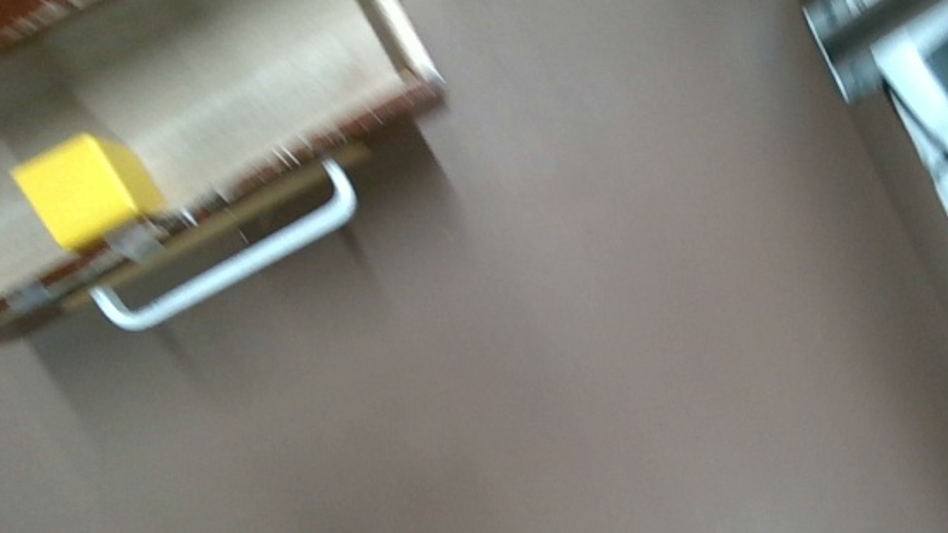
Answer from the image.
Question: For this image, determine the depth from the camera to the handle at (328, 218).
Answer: It's roughly 41.9 centimeters from the lens.

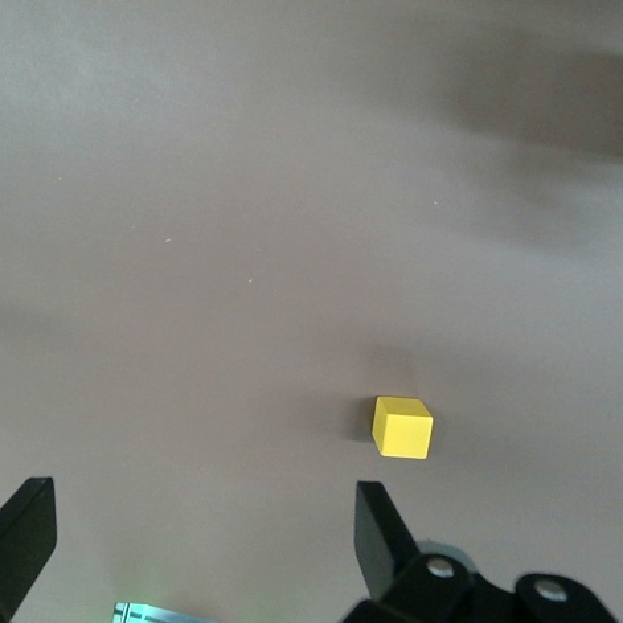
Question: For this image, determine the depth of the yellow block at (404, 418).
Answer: It's roughly 54.5 centimeters from the lens.

